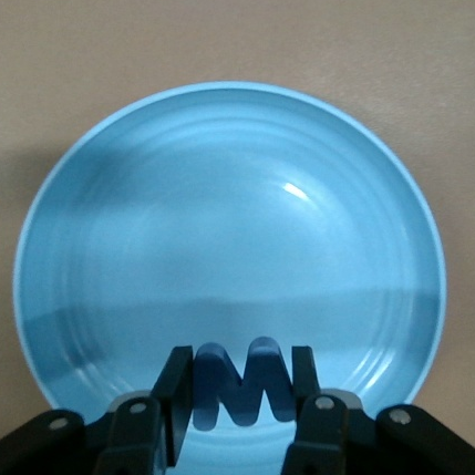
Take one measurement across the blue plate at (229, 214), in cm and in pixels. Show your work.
Actual span ≈ 19.0 cm
Edges: (18, 253), (441, 246)
Span in pixels = sqrt((441 - 18)^2 + (253 - 246)^2) = 423 px
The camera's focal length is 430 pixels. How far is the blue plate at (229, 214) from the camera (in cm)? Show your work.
Distance = focal length * actual span / span in pixels = 430 * 19.0 / 423 = 19.3 cm
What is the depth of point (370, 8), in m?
0.207
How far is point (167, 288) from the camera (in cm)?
21.6
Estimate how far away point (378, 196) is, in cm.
20.8
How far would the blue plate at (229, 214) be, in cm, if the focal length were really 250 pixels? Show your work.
Distance = focal length * actual span / span in pixels = 250 * 19.0 / 423 = 11.2 cm
